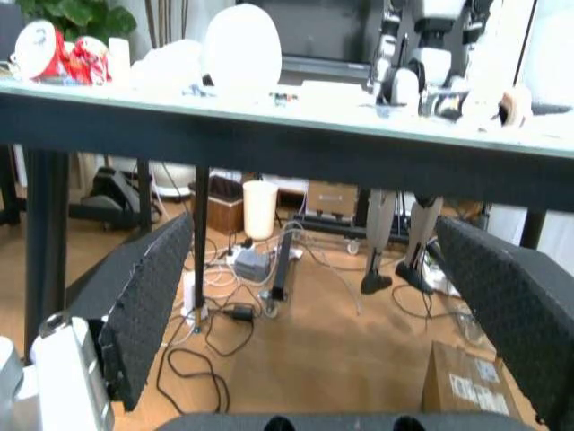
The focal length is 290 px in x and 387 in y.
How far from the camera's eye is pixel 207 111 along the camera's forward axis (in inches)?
10.74

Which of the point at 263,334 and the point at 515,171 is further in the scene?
the point at 263,334

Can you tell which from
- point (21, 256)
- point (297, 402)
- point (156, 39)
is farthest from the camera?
point (156, 39)

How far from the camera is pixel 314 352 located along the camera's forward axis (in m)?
1.227

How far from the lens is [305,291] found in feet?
5.213

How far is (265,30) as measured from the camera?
35.9 centimetres

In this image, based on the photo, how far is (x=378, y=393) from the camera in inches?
42.77

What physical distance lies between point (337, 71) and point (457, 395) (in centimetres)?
201.3

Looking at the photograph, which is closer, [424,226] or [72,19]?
[424,226]

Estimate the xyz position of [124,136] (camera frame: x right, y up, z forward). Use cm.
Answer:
(-16.6, 6.2, 29.4)

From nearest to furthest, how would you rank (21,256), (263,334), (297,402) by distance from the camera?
(297,402) → (263,334) → (21,256)

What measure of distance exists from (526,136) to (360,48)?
90.58 inches

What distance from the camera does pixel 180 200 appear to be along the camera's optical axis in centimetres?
248.5

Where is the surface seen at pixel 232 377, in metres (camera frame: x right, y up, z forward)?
(-0.200, -0.449, 1.082)

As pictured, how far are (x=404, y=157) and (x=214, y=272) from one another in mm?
1498

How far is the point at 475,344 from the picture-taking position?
137.2 cm

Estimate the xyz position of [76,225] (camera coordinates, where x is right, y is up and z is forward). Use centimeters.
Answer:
(-141.7, -4.3, 193.8)

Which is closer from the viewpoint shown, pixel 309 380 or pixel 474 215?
pixel 309 380

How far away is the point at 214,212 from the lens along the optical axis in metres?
2.065

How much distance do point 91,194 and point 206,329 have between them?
1216mm

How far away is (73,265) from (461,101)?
6.114ft

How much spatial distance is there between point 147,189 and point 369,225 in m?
1.356

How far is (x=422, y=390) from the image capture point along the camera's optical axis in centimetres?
111.5
